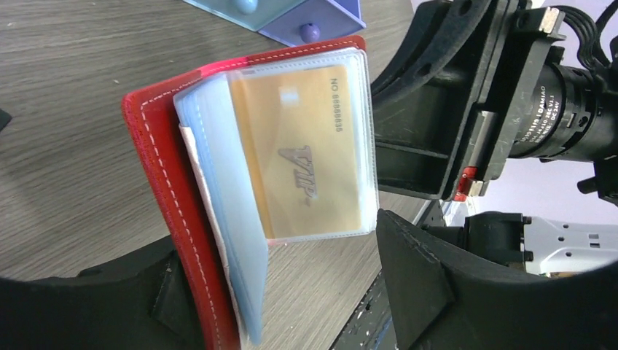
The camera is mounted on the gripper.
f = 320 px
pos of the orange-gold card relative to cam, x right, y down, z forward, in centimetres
(-0.6, -2.6, 11.6)
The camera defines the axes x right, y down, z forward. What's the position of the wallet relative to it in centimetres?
(-3.6, -1.5, 7.1)
